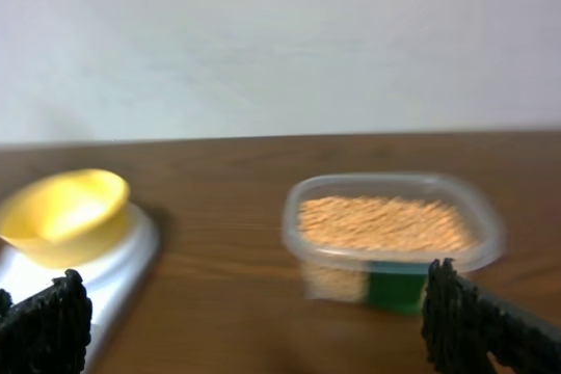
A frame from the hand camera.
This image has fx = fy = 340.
[request] Would a 40cm forward shift leave the gripper's fingertips short of the white scale located at (111,273)?
[reply] nope
[request] What direction should the gripper shift laterally to get farther from the pale-yellow bowl located at (60,219)?
[reply] right
[request] Looking at this wrist camera image, in which direction, left or right, would the white scale located at (111,273) have to be shifted to sit in line with the gripper?
[reply] right
